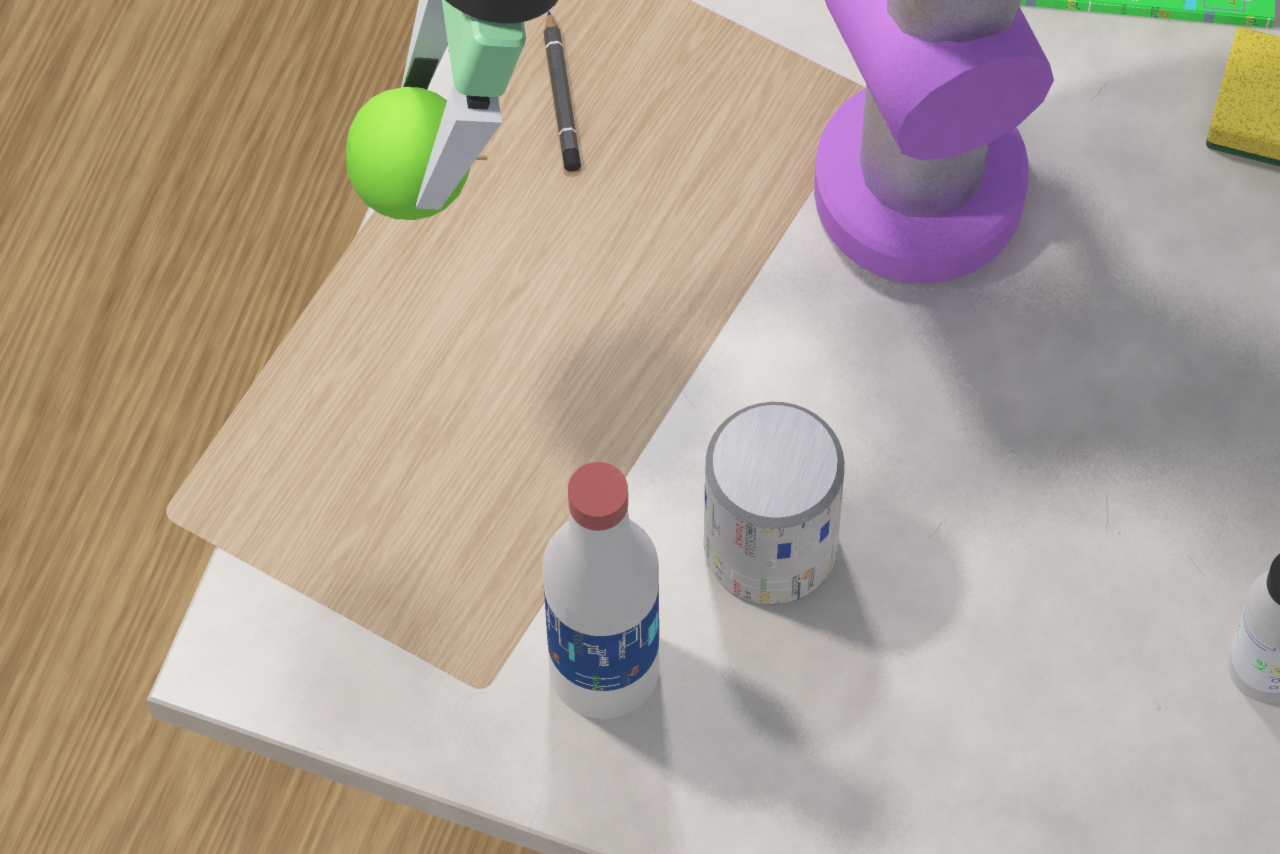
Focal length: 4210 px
Estimate the distance from the camera to the can seen at (773, 502). Give it in feet. A rough figure will do.
7 ft
How far does the camera sit from the pencil seen at (561, 95) (feet)? A rough figure will do.
8 ft
Where along the depth axis is pixel (663, 415), counting from the camera (feet)? A rough figure will do.
8 ft
Range to pixel (765, 551) (feet)? A rough figure will do.
7 ft
Compute the depth of the bottle seen at (601, 599) in camera coordinates. Give it in feet. A rough figure will do.
7 ft
